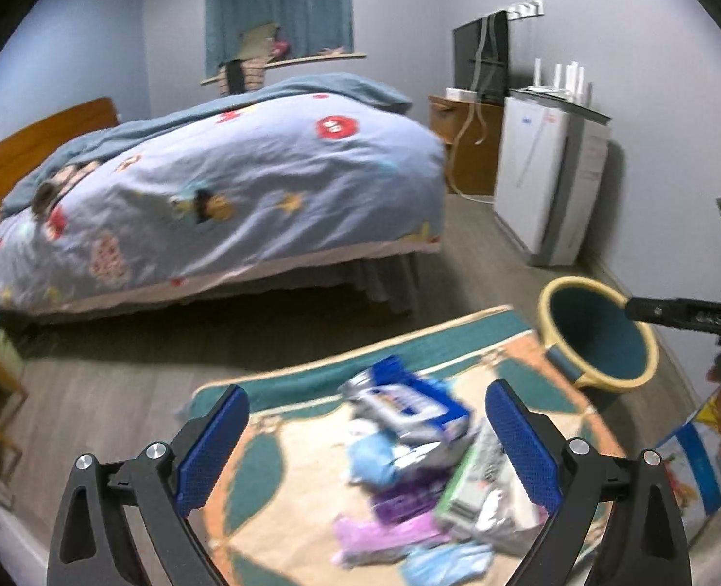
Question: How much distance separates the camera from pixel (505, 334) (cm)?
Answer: 42.5 cm

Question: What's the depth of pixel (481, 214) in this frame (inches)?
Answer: 50.4 in

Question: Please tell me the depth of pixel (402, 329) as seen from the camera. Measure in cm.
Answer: 76.5 cm

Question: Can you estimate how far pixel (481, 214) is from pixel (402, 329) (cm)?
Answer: 82.7 cm

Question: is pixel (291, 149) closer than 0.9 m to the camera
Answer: yes

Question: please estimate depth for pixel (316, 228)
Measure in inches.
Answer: 20.5 in

